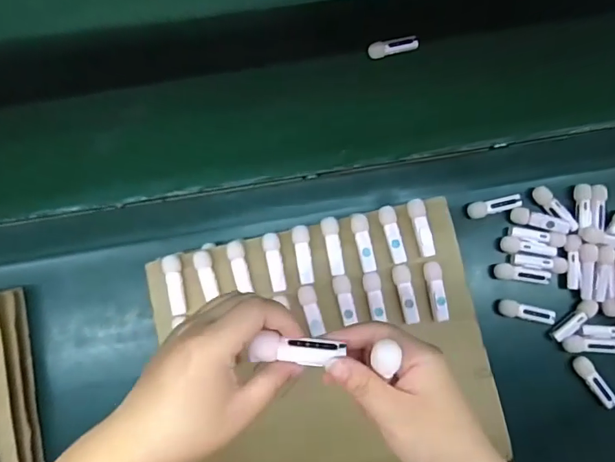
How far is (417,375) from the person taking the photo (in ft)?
0.98

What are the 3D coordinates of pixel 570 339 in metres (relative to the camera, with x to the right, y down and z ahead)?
(0.312, 0.129, 0.547)

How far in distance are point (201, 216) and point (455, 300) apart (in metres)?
0.33

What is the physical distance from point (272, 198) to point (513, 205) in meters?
0.30

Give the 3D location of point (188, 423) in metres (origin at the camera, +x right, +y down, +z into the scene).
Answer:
(-0.069, 0.111, 0.269)

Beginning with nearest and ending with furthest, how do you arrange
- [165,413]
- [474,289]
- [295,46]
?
[165,413] → [474,289] → [295,46]

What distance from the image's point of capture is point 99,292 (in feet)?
1.83

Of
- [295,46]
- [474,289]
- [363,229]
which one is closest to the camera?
[363,229]

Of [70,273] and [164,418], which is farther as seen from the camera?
[70,273]

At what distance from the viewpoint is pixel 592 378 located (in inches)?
21.29

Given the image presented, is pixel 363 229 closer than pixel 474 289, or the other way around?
pixel 363 229

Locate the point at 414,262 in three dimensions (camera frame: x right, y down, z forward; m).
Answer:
(0.120, 0.035, 0.517)

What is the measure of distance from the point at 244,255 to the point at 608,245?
1.405ft

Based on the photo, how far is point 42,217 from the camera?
58.5cm

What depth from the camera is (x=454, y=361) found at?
50.2 centimetres

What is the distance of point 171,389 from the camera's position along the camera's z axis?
0.27m

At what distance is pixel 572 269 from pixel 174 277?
0.47 metres

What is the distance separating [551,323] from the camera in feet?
1.79

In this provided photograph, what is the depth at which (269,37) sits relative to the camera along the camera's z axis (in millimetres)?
656

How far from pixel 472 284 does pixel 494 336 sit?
6.7cm

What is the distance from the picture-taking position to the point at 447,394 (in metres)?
0.29

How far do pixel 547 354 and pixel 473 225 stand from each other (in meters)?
0.18
